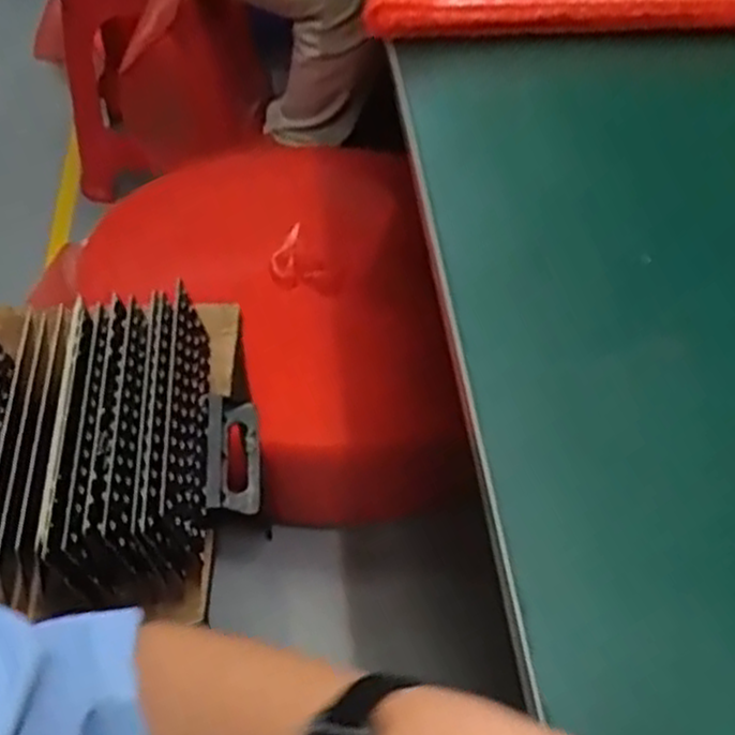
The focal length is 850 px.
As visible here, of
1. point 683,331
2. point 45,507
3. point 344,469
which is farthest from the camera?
point 344,469

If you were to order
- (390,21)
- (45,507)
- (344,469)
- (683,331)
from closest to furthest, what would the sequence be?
(683,331)
(45,507)
(390,21)
(344,469)

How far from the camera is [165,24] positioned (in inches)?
66.80

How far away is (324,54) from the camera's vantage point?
1.661 metres

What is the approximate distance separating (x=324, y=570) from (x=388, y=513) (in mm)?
159

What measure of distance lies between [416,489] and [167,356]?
546 mm

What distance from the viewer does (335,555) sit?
1336 millimetres

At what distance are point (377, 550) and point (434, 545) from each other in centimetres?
9.3

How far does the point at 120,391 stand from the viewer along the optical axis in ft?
2.545

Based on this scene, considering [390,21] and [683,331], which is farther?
[390,21]

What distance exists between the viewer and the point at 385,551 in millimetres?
1319

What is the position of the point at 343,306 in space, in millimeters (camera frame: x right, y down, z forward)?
(-44, -91, 1412)

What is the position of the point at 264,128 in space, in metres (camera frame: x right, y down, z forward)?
(-0.241, -0.526, 1.996)

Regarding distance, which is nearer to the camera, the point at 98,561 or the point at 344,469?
the point at 98,561

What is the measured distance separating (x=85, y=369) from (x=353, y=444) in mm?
499

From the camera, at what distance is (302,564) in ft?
4.406

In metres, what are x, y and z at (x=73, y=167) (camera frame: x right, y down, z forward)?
(-0.730, -0.482, 2.127)

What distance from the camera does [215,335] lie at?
0.956 m

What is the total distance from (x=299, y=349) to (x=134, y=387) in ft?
1.852

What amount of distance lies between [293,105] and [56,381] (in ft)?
3.879

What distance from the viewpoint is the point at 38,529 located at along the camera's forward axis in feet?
2.123

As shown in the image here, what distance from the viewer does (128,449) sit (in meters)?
0.734
